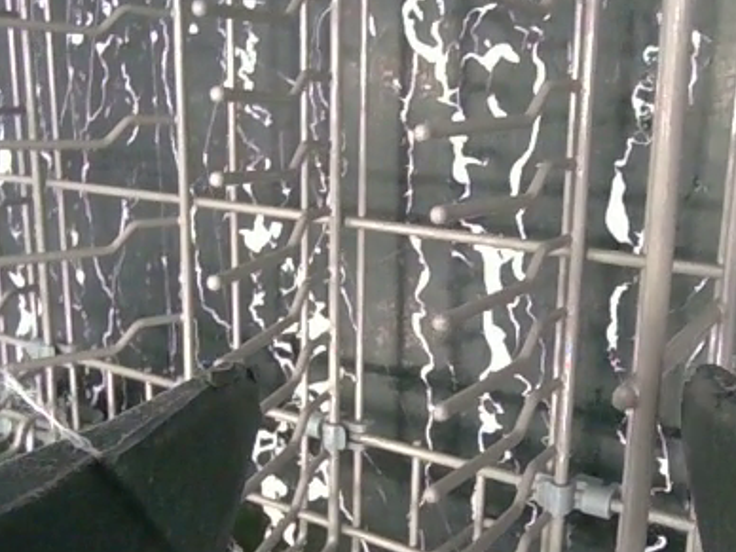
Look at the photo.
Find the distance between the spot at (338, 329) and the camera. [inches] Reply in plain English.
Around 15.3 inches.
In three-dimensional space, how far apart are the spot at (437, 334) and the spot at (338, 329), in inches? Reply in plain English.
I get 2.0 inches.
I'd like the distance from the camera to the spot at (71, 31). [inches] Reply in plain English.
Roughly 18.0 inches.
